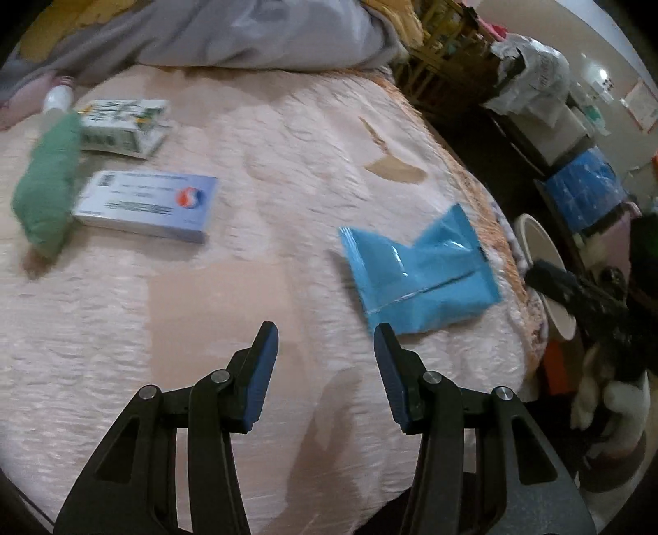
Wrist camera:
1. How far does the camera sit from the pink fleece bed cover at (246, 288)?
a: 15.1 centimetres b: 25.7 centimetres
a
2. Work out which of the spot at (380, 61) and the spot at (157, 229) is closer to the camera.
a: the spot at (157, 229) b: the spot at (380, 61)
a
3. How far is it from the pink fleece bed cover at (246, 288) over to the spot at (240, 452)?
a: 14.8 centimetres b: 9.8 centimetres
b
